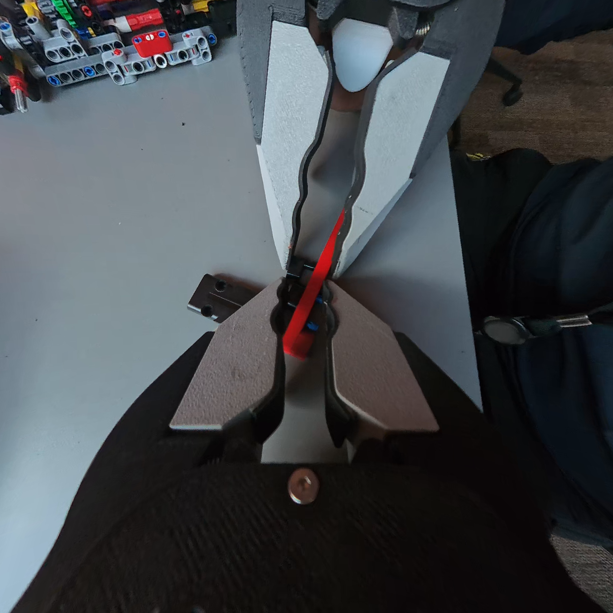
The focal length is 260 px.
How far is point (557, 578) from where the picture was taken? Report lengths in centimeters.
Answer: 4.2 cm
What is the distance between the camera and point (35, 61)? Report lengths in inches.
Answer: 6.7 in
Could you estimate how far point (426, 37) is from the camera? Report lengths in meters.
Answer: 0.095 m
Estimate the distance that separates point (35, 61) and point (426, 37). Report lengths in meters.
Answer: 0.244 m
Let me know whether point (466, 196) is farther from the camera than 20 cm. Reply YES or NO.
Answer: YES
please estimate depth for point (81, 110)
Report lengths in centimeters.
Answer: 18.1 cm
